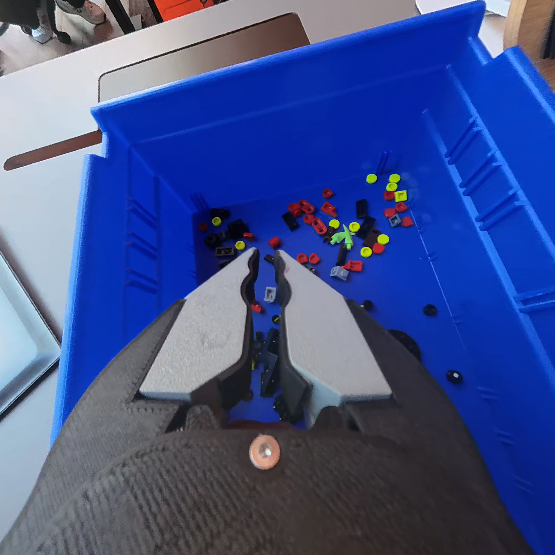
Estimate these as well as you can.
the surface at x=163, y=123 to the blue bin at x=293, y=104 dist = 80 mm.
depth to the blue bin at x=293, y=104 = 155 mm.
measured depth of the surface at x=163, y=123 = 150 mm.
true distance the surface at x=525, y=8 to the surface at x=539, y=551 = 282 mm.
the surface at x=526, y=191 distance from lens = 120 mm.
